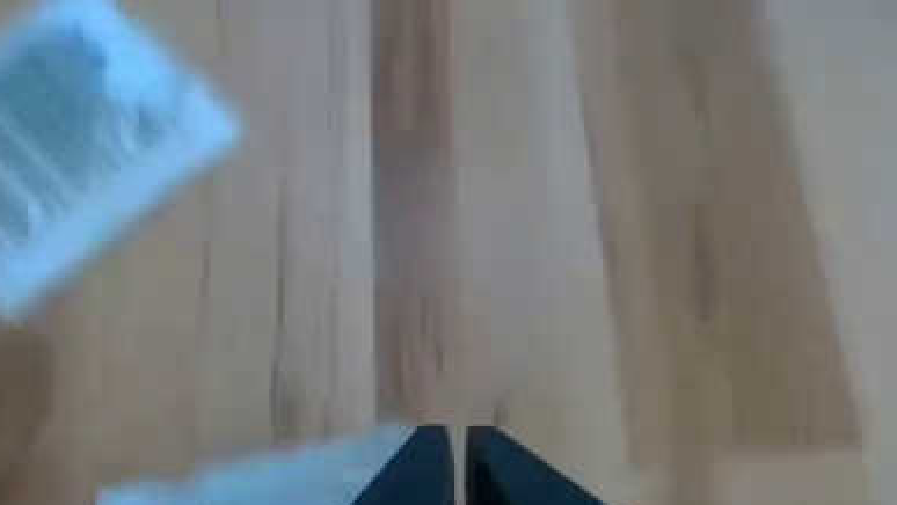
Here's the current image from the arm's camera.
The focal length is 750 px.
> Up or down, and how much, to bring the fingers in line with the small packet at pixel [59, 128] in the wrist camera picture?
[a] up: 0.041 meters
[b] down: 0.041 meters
[a] up: 0.041 meters
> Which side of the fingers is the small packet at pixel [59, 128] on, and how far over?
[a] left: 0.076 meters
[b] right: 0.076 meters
[a] left: 0.076 meters
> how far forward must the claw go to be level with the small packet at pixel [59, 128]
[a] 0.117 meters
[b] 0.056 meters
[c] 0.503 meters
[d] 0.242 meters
[b] 0.056 meters
